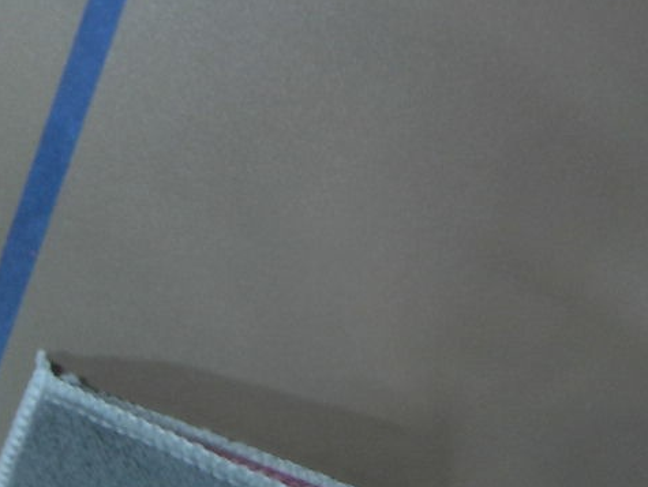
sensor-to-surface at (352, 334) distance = 16.0 centimeters.
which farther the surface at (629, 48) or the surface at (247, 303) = The surface at (247, 303).
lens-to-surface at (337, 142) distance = 15.5 centimeters.
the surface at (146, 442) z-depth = 16.7 centimeters.
